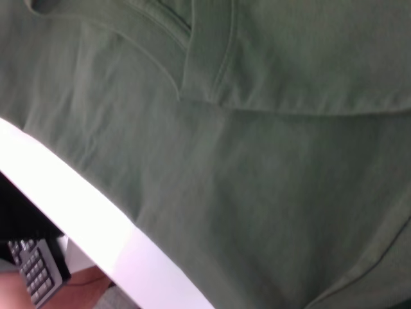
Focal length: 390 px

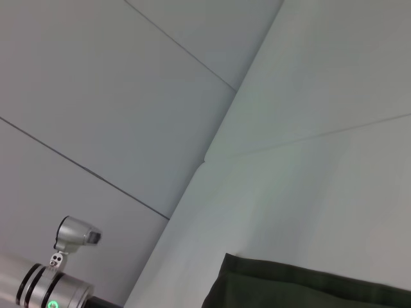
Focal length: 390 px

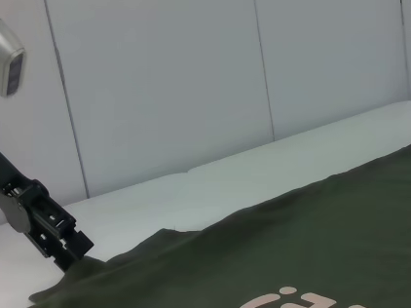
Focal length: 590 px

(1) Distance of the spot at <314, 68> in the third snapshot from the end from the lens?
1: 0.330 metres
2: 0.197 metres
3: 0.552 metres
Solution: 2
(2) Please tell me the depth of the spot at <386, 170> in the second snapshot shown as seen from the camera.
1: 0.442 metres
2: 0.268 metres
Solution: 1
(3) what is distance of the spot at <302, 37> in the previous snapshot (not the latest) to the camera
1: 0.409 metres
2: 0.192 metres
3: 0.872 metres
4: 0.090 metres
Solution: 3
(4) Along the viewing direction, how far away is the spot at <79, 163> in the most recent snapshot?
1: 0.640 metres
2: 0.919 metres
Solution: 2
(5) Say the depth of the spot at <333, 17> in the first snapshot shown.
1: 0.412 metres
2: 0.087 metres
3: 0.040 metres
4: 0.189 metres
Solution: 4
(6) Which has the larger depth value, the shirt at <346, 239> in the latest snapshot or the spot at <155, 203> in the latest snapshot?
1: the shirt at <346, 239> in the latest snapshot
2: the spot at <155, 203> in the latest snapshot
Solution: 2
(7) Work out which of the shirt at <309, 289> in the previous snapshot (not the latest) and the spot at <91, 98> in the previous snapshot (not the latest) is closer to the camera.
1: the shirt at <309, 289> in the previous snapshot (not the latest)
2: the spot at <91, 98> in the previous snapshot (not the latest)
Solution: 1
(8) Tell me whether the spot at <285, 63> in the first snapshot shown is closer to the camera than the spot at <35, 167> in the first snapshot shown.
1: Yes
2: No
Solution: 1
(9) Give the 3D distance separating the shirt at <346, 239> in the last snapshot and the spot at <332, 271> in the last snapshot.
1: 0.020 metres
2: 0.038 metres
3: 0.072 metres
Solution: 3
